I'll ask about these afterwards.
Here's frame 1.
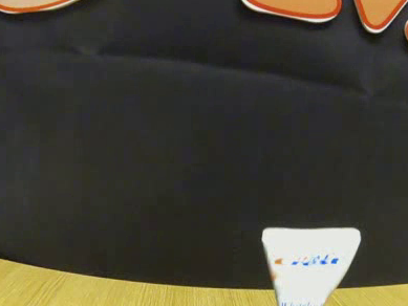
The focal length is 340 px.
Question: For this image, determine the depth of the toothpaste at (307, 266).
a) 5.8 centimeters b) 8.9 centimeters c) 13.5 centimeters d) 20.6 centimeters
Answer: c)

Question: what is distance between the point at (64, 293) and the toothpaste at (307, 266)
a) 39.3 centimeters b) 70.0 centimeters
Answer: a)

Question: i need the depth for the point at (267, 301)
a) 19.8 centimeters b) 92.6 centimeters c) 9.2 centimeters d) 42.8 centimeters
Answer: d)

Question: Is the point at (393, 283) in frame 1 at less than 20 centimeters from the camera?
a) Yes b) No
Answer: b)

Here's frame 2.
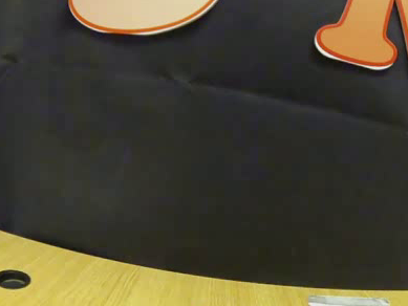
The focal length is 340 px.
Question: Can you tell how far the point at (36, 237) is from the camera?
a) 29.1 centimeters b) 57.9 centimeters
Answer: b)

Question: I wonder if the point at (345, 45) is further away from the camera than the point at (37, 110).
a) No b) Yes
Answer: a)

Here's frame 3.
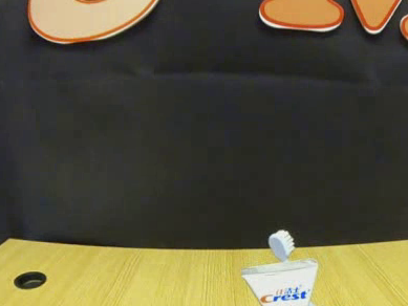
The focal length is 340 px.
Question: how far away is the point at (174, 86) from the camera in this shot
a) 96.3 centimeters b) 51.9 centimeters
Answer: b)

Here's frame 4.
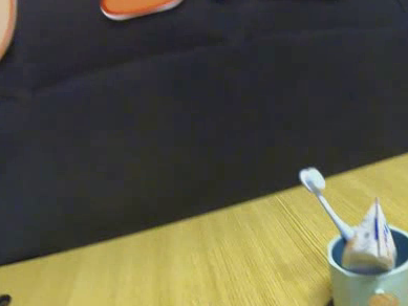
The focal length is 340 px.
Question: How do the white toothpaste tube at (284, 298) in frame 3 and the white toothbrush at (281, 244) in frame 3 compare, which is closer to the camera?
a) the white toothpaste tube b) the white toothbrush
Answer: a)

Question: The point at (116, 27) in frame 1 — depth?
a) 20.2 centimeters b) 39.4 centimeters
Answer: b)

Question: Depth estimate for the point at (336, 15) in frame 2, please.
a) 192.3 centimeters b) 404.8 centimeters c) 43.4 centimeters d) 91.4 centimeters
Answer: c)

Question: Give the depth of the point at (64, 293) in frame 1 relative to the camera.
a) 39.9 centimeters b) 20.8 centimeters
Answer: a)

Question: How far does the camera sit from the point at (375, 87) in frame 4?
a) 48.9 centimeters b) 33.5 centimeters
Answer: a)

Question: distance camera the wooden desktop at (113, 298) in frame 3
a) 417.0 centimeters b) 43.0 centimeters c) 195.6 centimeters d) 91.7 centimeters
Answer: b)

